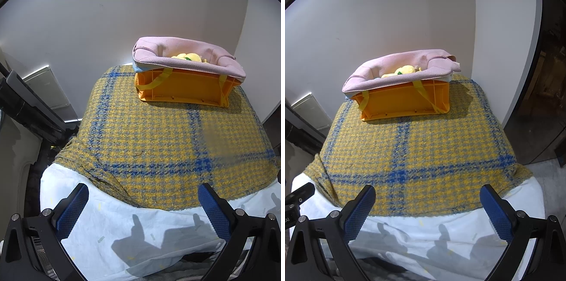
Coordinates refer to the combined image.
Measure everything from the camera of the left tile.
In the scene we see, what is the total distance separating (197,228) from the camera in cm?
20.7

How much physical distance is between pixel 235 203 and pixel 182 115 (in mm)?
259

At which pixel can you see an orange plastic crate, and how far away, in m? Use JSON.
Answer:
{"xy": [185, 89], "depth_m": 0.316}

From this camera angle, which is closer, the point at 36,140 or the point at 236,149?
the point at 236,149

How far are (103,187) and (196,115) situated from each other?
11.39 inches

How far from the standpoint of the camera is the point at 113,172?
0.906ft

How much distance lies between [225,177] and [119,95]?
37.1 centimetres

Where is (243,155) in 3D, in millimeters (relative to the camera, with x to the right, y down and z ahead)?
(267, 36, 268)

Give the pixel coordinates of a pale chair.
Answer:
[0,164]

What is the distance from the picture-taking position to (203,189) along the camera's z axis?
99mm

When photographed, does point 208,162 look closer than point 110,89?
Yes

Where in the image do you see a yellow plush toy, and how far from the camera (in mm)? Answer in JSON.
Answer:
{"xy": [188, 57], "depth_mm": 318}

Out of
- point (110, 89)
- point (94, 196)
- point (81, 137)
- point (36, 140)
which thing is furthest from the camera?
point (36, 140)

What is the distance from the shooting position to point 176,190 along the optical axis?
25.2 centimetres

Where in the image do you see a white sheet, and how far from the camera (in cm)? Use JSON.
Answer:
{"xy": [123, 227], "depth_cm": 21.4}

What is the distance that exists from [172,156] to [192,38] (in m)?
0.461

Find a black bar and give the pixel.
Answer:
[25,108]

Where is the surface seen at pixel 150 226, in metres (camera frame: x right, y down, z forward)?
(0.018, 0.164, 0.215)

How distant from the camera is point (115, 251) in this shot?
0.188 metres

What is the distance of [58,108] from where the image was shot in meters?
0.963

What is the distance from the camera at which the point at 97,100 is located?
1.265 ft

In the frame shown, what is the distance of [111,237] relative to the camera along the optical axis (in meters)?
0.203
